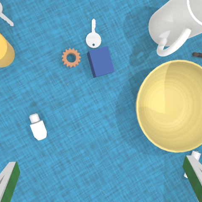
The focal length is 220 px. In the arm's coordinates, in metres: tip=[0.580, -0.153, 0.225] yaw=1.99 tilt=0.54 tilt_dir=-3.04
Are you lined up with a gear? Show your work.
Gear: pixel (72, 52)
Spot straight below the gripper: (72, 121)
Gap right in the image: about 0.003 m
Gap up in the image: about 0.112 m
Image right, in the arm's axes = (cos(yaw), sin(yaw)) = (cos(1.99), sin(1.99)) = (-0.407, 0.913)
Image up, in the arm's axes = (-sin(yaw), cos(yaw)) = (-0.913, -0.407)
Move = gap right * image right + gap up * image up = 0.003 * (-0.407, 0.913) + 0.112 * (-0.913, -0.407) = (-0.103, -0.043) m
Target = tip + move = (0.580, -0.153) + (-0.103, -0.043) = (0.477, -0.196) m
Length of the move = sqrt((-0.103)^2 + (-0.043)^2) = 0.112 m
Lined up (within 0.02 m)? 0.112 >= 0.02, so no
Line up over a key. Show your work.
Key: pixel (93, 37)
Spot straight below the gripper: (72, 121)
Gap right in the image: about 0.040 m
Gap up in the image: about 0.139 m
Image right, in the arm's axes = (cos(yaw), sin(yaw)) = (cos(1.99), sin(1.99)) = (-0.407, 0.913)
Image up, in the arm's axes = (-sin(yaw), cos(yaw)) = (-0.913, -0.407)
Move = gap right * image right + gap up * image up = 0.040 * (-0.407, 0.913) + 0.139 * (-0.913, -0.407) = (-0.143, -0.020) m
Target = tip + move = (0.580, -0.153) + (-0.143, -0.020) = (0.437, -0.173) m
Length of the move = sqrt((-0.143)^2 + (-0.020)^2) = 0.144 m
Lined up before moving (within 0.02 m)? 0.144 >= 0.02, so no
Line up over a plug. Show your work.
Plug: pixel (38, 127)
Spot straight below the gripper: (72, 121)
Gap right in the image: about -0.055 m
Gap up in the image: about -0.002 m
Image right, in the arm's axes = (cos(yaw), sin(yaw)) = (cos(1.99), sin(1.99)) = (-0.407, 0.913)
Image up, in the arm's axes = (-sin(yaw), cos(yaw)) = (-0.913, -0.407)
Move = gap right * image right + gap up * image up = -0.055 * (-0.407, 0.913) + (-0.002) * (-0.913, -0.407) = (0.024, -0.049) m
Target = tip + move = (0.580, -0.153) + (0.024, -0.049) = (0.604, -0.202) m
Length of the move = sqrt(0.024^2 + (-0.049)^2) = 0.055 m
Lined up before moving (within 0.02 m)? 0.055 >= 0.02, so no
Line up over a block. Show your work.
Block: pixel (100, 61)
Spot straight below the gripper: (72, 121)
Gap right in the image: about 0.045 m
Gap up in the image: about 0.095 m
Image right, in the arm's axes = (cos(yaw), sin(yaw)) = (cos(1.99), sin(1.99)) = (-0.407, 0.913)
Image up, in the arm's axes = (-sin(yaw), cos(yaw)) = (-0.913, -0.407)
Move = gap right * image right + gap up * image up = 0.045 * (-0.407, 0.913) + 0.095 * (-0.913, -0.407) = (-0.105, 0.002) m
Target = tip + move = (0.580, -0.153) + (-0.105, 0.002) = (0.475, -0.151) m
Length of the move = sqrt((-0.105)^2 + 0.002^2) = 0.105 m
Lined up before moving (within 0.02 m)? 0.105 >= 0.02, so no
